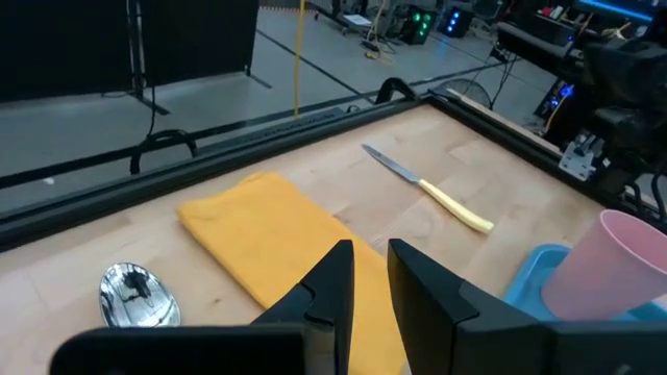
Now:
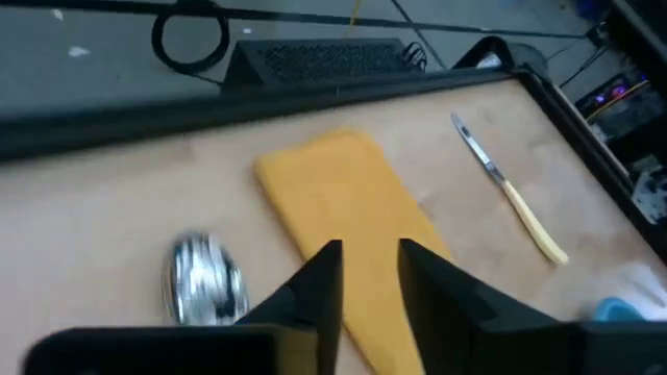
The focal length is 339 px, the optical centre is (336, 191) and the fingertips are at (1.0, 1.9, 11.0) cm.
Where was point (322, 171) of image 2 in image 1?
[237, 207]
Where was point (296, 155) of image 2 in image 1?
[212, 200]
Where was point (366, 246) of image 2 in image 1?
[285, 254]
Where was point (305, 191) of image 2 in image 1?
[222, 224]
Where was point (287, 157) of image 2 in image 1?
[203, 203]
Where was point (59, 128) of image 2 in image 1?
[14, 221]
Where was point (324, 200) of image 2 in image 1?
[243, 228]
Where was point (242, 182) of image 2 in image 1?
[172, 230]
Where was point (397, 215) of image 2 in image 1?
[313, 227]
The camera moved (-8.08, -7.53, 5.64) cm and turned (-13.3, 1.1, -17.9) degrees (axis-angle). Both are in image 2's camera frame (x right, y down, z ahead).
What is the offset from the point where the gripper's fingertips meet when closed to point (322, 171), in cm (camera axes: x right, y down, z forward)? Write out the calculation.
Same point in image 1: (237, 207)
Lens distortion: small
With the camera's turn undone = (237, 207) rotated by (13.3, -1.1, 17.9) degrees = (240, 95)
Parallax in x = 240 - 322 = -82 px
Pixels from centre = 240 - 336 = -96 px
Depth = (focal length * move right - pixels from centre * move ahead) / parallax = (339 * (-8.08) - (-96) * 5.64) / (-82) = (-2739.12 - (-541.44)) / (-82) = -2197.68 / (-82) = 26.8 cm
Right of the camera = (x - centre x) * depth / focal length = (322 - 336) * 26.8 / 339 = -1.1 cm
Down from the camera = (y - centre y) * depth / focal length = (171 - 191) * 26.8 / 339 = -1.6 cm
From the fingertips = (right, down, depth) - fingertips = (-1.1, -1.6, 26.8) - (1.0, 1.9, 11.0) = (-2.1, -3.5, 15.8) cm
Would the fingertips close on that exact spot? no
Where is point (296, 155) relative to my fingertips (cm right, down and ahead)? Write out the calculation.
Same point in image 1: (212, 200)
Lens distortion: small
With the camera's turn undone = (212, 200) rotated by (13.3, -1.1, 17.9) degrees = (216, 80)
Parallax in x = 216 - 296 = -80 px
Pixels from centre = 216 - 336 = -120 px
Depth = (focal length * move right - pixels from centre * move ahead) / parallax = (339 * (-8.08) - (-120) * 5.64) / (-80) = (-2739.12 - (-676.8)) / (-80) = -2062.32 / (-80) = 25.8 cm
Right of the camera = (x - centre x) * depth / focal length = (296 - 336) * 25.8 / 339 = -3.0 cm
Down from the camera = (y - centre y) * depth / focal length = (155 - 191) * 25.8 / 339 = -2.7 cm
From the fingertips = (right, down, depth) - fingertips = (-3.0, -2.7, 25.8) - (1.0, 1.9, 11.0) = (-4.0, -4.6, 14.8) cm
Would the fingertips close on that exact spot? no
